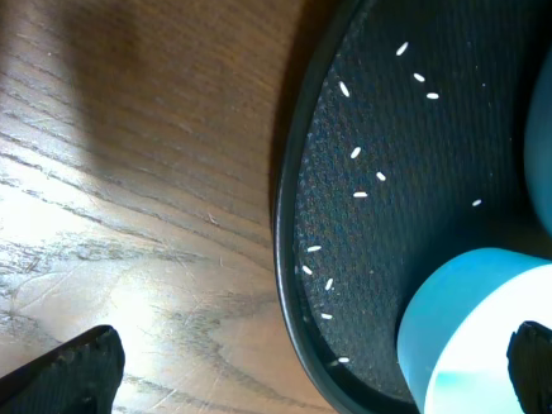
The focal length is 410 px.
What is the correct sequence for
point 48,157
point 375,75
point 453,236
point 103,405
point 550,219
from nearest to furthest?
point 103,405 → point 48,157 → point 375,75 → point 550,219 → point 453,236

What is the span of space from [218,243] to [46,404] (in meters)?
0.113

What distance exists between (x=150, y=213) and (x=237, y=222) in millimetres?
36

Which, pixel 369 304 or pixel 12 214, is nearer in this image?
pixel 12 214

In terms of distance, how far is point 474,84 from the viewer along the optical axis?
0.191 m

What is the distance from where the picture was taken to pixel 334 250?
0.200 metres

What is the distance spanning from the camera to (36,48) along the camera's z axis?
0.141 meters

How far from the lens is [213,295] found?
0.194m

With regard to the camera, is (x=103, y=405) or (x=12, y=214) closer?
(x=103, y=405)

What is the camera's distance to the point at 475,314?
0.188 m

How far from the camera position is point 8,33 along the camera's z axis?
0.137 meters

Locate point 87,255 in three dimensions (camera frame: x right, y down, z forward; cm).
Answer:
(-7.4, 1.9, 17.0)

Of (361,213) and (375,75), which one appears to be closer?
(375,75)

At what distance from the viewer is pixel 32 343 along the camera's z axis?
177mm

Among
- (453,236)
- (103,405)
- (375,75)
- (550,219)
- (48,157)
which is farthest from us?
(453,236)

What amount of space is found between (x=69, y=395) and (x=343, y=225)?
5.46 inches

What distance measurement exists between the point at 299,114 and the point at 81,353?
113 millimetres

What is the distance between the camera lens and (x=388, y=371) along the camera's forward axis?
24.3cm

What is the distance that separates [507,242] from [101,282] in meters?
0.220

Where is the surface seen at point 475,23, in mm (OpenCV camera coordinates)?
(92, -85, 179)

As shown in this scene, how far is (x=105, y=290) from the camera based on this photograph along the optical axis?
178 mm

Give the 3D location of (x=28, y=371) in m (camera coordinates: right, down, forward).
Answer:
(-0.041, 0.028, 0.073)

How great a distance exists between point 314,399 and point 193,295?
10.5 centimetres
